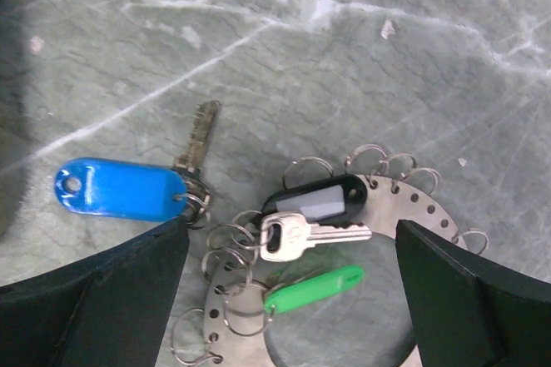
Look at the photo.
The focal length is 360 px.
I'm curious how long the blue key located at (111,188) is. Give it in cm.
4.7 centimeters
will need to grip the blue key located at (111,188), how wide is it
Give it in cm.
2.2 centimeters
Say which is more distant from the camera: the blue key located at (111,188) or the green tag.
the green tag
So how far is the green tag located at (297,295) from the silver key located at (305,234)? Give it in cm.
2.8 centimeters
